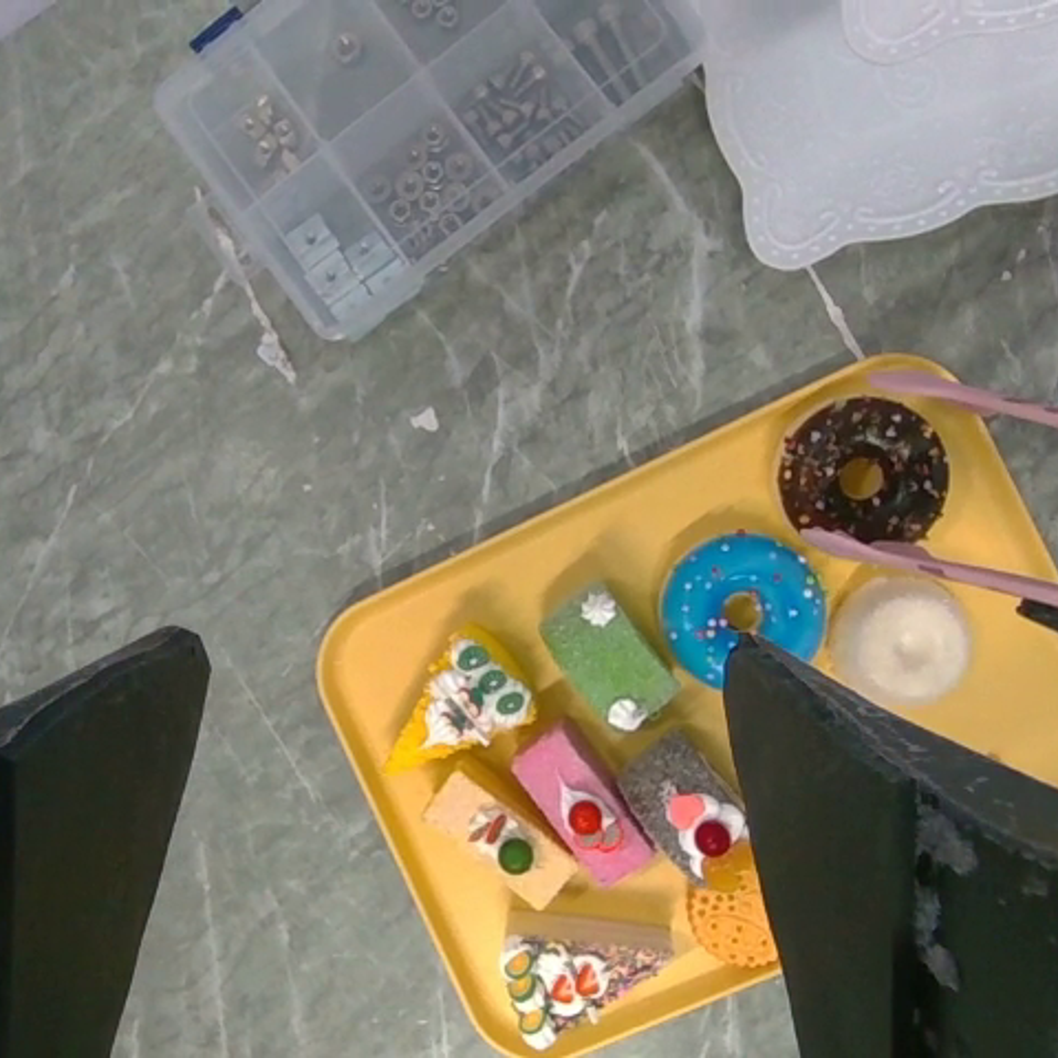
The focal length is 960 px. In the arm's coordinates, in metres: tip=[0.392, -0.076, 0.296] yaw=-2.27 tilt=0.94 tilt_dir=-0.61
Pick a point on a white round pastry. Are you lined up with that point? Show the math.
White round pastry: at (900, 629)
Going straight down, the gripper lands at: (558, 608)
Gap right in the image ≈ 0.138 m
Gap up in the image ≈ -0.007 m
Image right, in the arm's axes = (cos(yaw), sin(yaw)) = (cos(-2.27), sin(-2.27)) = (-0.644, -0.765)
Image up, in the arm's axes = (-sin(yaw), cos(yaw)) = (0.765, -0.644)
Move = gap right × image right + gap up × image up = 0.138 × (-0.644, -0.765) + (-0.007) × (0.765, -0.644) = (-0.094, -0.101) m
Goal = tip + move = (0.392, -0.076) + (-0.094, -0.101) = (0.298, -0.177) m
Length of the move = √((-0.094)² + (-0.101)²) = 0.138 m
Lined up (within 0.02 m)? 0.138 ≥ 0.02, so no
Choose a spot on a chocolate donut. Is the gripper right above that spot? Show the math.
Chocolate donut: at (867, 428)
Going straight down, the gripper lands at: (558, 608)
Gap right in the image ≈ 0.126 m
Gap up in the image ≈ 0.074 m
Image right, in the arm's axes = (cos(yaw), sin(yaw)) = (cos(-2.27), sin(-2.27)) = (-0.644, -0.765)
Image up, in the arm's axes = (-sin(yaw), cos(yaw)) = (0.765, -0.644)
Move = gap right × image right + gap up × image up = 0.126 × (-0.644, -0.765) + 0.074 × (0.765, -0.644) = (-0.025, -0.144) m
Goal = tip + move = (0.392, -0.076) + (-0.025, -0.144) = (0.367, -0.220) m
Length of the move = √((-0.025)² + (-0.144)²) = 0.146 m
Lined up (within 0.02 m)? 0.146 ≥ 0.02, so no
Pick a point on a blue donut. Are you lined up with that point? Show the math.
Blue donut: at (743, 563)
Going straight down, the gripper lands at: (558, 608)
Gap right in the image ≈ 0.075 m
Gap up in the image ≈ 0.019 m
Image right, in the arm's axes = (cos(yaw), sin(yaw)) = (cos(-2.27), sin(-2.27)) = (-0.644, -0.765)
Image up, in the arm's axes = (-sin(yaw), cos(yaw)) = (0.765, -0.644)
Move = gap right × image right + gap up × image up = 0.075 × (-0.644, -0.765) + 0.019 × (0.765, -0.644) = (-0.034, -0.070) m
Goal = tip + move = (0.392, -0.076) + (-0.034, -0.070) = (0.358, -0.146) m
Length of the move = √((-0.034)² + (-0.070)²) = 0.078 m
Lined up (within 0.02 m)? 0.078 ≥ 0.02, so no
